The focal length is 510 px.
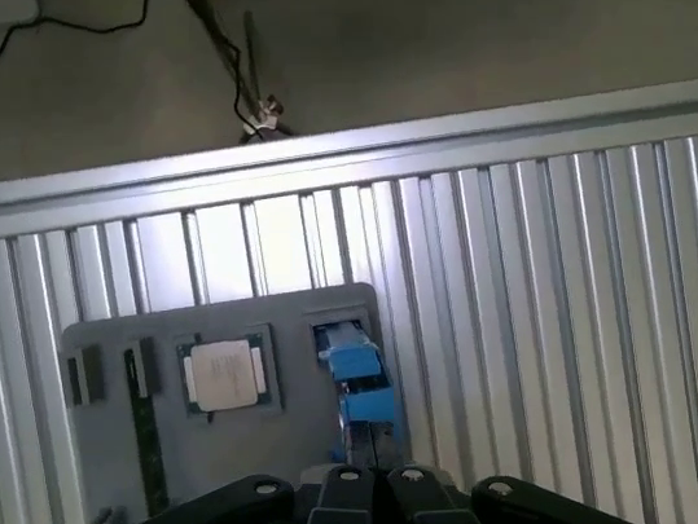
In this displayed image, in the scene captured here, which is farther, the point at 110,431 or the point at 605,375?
the point at 605,375

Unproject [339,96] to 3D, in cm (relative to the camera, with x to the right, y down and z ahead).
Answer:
(-2.1, -37.6, 117.2)

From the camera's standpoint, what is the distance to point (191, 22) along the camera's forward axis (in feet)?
3.84

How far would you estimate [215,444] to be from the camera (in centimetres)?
32.3

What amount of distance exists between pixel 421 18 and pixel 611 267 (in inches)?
39.75

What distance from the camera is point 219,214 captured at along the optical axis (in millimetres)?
336

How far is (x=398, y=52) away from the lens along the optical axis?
1182 millimetres

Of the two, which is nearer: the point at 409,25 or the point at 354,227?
the point at 354,227

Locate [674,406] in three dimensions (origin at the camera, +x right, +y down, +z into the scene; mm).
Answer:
(219, 98, 345)

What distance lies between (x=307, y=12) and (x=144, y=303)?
103.7 cm

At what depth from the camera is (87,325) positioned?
32.1 centimetres

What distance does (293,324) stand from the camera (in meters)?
0.33

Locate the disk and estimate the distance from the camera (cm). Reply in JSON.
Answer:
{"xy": [358, 378], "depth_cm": 17.6}

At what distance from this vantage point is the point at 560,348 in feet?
1.13

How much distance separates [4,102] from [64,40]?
0.20 m

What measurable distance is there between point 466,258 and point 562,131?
108mm

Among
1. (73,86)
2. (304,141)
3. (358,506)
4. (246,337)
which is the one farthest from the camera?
(73,86)

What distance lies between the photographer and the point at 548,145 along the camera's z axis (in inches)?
13.67

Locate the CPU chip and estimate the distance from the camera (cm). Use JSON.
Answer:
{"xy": [224, 375], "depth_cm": 31.0}
